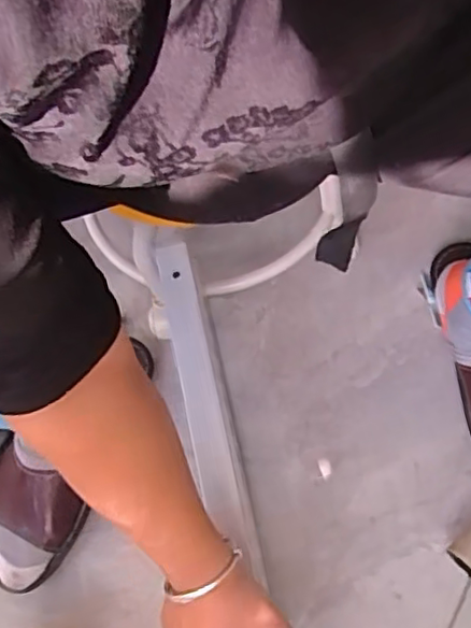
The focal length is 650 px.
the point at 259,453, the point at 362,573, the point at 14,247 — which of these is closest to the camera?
the point at 14,247

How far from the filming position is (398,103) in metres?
0.360

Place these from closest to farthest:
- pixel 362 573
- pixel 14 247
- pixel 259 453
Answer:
pixel 14 247 → pixel 362 573 → pixel 259 453

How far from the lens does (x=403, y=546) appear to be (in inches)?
23.50

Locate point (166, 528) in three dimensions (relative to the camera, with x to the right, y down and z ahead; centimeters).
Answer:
(-4.4, 14.3, 44.1)

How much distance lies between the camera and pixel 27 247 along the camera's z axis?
300 millimetres

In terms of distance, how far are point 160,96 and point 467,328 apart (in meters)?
0.409

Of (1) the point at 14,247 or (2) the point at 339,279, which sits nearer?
(1) the point at 14,247

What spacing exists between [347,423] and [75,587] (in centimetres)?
30.3

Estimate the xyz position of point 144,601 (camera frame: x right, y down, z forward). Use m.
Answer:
(-0.083, 0.272, 0.625)

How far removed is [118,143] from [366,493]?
18.21 inches

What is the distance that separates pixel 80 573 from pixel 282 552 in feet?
0.638

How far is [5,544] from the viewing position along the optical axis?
647 mm

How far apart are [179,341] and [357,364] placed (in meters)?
0.198

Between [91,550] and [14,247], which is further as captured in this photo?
[91,550]

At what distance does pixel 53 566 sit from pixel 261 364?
0.903 ft

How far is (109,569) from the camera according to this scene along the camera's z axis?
2.100ft

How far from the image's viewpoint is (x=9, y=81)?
0.720ft

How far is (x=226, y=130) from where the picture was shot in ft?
0.934

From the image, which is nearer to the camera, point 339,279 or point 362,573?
point 362,573

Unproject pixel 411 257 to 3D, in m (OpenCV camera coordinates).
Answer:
(0.199, -0.063, 0.715)

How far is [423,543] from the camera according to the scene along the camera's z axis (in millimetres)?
594

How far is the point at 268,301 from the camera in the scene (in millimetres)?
720
